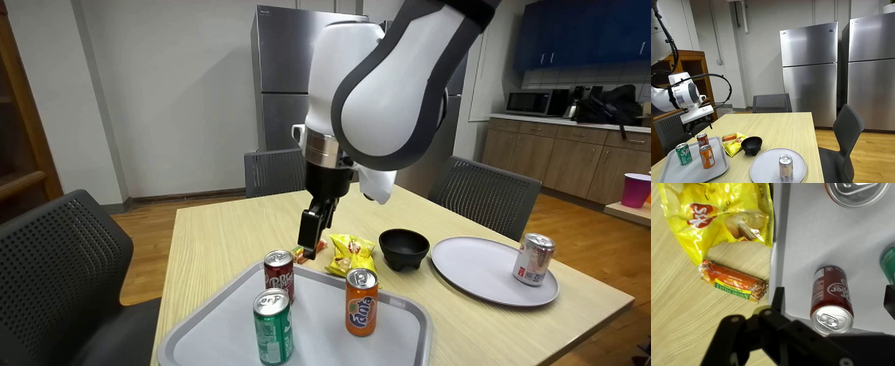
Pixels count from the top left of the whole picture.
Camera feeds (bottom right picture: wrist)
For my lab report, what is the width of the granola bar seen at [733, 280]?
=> Best guess: 4.4 cm.
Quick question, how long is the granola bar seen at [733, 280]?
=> 12.4 cm, roughly.
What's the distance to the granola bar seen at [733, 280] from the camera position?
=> 32.9 cm, roughly.
